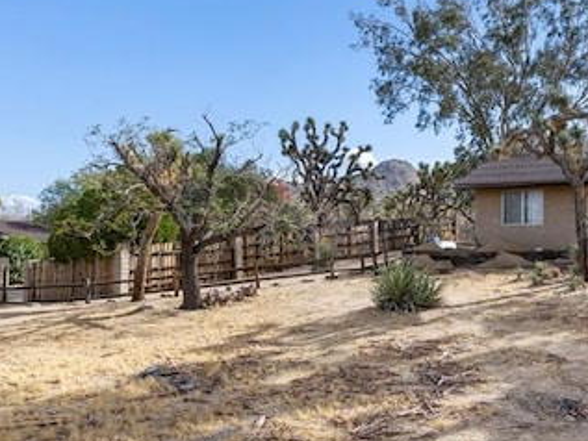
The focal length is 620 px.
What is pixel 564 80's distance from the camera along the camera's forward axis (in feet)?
101

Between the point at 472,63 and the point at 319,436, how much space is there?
2885 cm

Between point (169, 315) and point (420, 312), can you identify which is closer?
point (420, 312)

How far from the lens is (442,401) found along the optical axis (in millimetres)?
6309

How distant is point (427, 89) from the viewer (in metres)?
31.9

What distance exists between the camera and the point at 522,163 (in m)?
21.9

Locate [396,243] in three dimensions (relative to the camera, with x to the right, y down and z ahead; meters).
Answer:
(4.38, 0.96, 26.00)

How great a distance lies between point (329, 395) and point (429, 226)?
2245 cm

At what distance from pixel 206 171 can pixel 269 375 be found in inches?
298

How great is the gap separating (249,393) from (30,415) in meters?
2.32

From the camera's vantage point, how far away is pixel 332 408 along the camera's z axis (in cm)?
637

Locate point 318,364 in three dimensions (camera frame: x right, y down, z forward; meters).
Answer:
(0.34, 1.89, 8.25)

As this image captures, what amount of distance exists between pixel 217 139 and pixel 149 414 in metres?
8.13

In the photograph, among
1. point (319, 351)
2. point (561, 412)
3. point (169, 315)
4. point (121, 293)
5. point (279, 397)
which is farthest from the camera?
point (121, 293)

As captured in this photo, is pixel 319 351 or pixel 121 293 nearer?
pixel 319 351

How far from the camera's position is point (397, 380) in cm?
715

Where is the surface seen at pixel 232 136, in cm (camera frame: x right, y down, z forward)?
(-135, -193, 1412)

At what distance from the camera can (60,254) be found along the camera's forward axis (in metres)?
19.5

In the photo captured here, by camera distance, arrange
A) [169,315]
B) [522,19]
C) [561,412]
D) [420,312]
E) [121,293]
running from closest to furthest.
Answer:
[561,412], [420,312], [169,315], [121,293], [522,19]

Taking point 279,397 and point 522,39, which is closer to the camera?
point 279,397

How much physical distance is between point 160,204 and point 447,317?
7.10 metres

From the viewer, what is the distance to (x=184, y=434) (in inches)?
234

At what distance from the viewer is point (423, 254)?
20.0 meters
